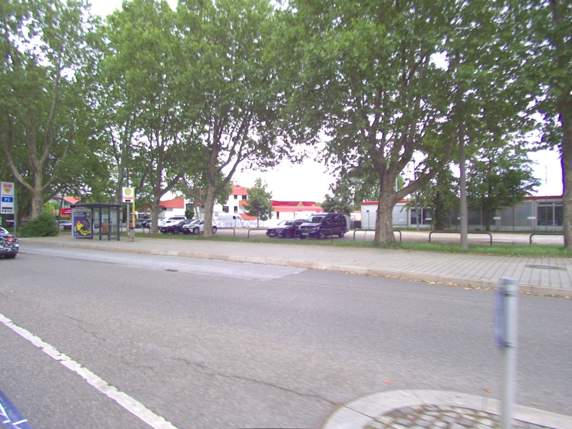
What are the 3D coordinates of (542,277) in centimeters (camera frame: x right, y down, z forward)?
(618, 147, 883)

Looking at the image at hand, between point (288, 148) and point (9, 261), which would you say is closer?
point (9, 261)

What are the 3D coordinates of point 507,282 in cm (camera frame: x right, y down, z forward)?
(518, 154, 857)

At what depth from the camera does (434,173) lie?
64.3 ft

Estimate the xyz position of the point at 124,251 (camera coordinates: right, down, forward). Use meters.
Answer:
(-8.03, 1.79, 17.52)

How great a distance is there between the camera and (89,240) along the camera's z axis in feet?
77.1

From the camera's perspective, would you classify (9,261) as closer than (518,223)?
Yes

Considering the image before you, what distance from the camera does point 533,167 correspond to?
33.3 meters

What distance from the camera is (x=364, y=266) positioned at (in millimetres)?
10764

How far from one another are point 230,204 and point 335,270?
2664 inches

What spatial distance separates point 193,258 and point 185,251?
1767mm

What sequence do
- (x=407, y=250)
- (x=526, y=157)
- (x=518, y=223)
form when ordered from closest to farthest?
(x=407, y=250)
(x=526, y=157)
(x=518, y=223)

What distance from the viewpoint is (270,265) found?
1204 cm

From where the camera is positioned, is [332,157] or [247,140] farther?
[247,140]

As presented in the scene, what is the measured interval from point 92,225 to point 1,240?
12.5 meters

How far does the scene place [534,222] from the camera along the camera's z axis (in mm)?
35540

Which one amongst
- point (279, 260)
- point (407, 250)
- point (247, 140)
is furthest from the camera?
point (247, 140)

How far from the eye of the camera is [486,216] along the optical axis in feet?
116

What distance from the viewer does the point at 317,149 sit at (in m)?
20.8

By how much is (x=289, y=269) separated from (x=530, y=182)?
31.4 metres

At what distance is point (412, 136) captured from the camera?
1968cm

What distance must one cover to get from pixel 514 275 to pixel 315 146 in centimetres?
1777

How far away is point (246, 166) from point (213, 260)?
45.9 ft
